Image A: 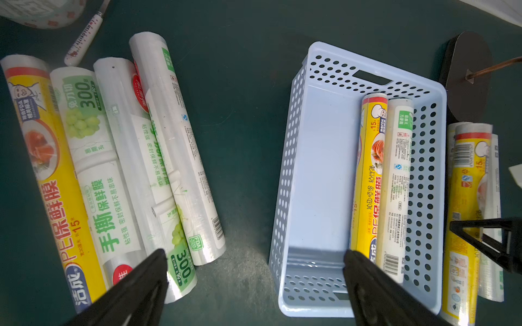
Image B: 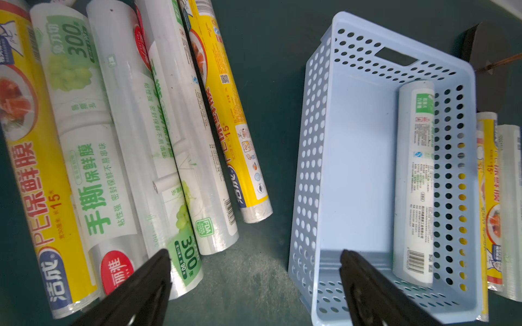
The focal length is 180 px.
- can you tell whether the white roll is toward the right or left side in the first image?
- Left.
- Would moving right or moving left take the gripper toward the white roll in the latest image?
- Right.
